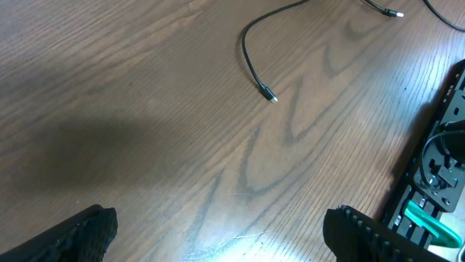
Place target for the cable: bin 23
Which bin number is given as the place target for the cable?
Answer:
The place target for the cable is bin 23.
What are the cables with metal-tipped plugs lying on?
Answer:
They are lying on a wooden surface.
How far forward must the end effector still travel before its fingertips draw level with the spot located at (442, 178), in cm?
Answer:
21
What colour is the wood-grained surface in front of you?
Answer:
Brown.
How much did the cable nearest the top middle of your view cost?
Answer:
I can't tell what the cable cost from a photo.
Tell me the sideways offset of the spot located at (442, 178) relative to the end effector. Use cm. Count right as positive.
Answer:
30
